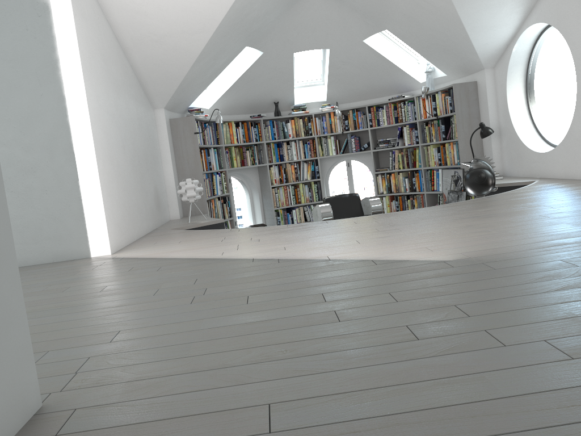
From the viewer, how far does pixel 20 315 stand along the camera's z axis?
1.31 meters

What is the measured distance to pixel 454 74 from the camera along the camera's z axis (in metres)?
7.44

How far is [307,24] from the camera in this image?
24.1 ft

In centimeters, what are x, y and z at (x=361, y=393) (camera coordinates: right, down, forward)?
(17, 45, 120)

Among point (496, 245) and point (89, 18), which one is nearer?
point (496, 245)

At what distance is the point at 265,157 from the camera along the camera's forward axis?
8541mm

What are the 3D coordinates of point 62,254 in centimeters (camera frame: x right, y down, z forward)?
(-187, 42, 411)

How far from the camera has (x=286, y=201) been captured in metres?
8.73

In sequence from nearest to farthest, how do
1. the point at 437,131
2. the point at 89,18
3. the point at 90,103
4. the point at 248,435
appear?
the point at 248,435, the point at 90,103, the point at 89,18, the point at 437,131

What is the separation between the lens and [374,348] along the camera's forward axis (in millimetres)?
1466

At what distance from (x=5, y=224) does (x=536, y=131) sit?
6.51 m

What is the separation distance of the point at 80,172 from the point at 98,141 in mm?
313

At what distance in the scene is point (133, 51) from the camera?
17.9ft

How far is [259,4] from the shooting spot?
5.68 meters

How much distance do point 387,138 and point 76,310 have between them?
23.4 ft

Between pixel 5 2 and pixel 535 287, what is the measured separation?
4216 mm

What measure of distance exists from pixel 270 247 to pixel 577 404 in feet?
8.32

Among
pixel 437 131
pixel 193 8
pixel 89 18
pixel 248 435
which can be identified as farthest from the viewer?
pixel 437 131

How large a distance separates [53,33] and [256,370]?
361 cm

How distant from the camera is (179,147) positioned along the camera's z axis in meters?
6.94

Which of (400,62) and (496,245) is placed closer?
(496,245)

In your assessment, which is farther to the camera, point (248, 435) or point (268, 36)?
point (268, 36)

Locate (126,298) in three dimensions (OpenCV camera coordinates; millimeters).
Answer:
(-811, 475, 2491)
